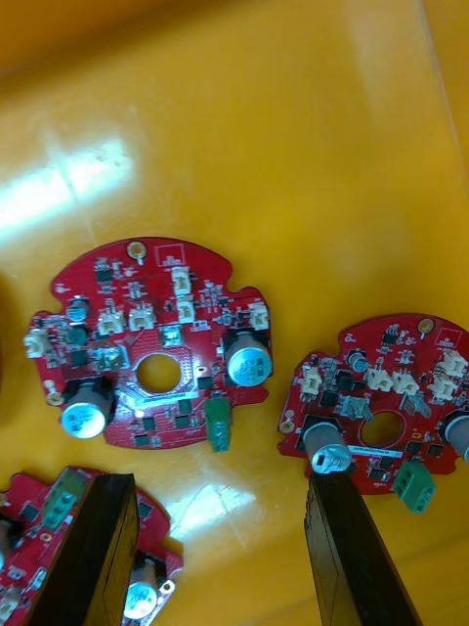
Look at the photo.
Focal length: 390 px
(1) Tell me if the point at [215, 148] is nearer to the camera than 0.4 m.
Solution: yes
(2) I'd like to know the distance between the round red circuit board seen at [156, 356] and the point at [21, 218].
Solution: Best guess: 0.073 m.
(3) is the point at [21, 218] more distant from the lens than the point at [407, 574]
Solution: no
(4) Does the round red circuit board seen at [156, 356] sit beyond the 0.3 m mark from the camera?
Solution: no
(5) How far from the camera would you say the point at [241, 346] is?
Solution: It's roughly 0.137 m from the lens.
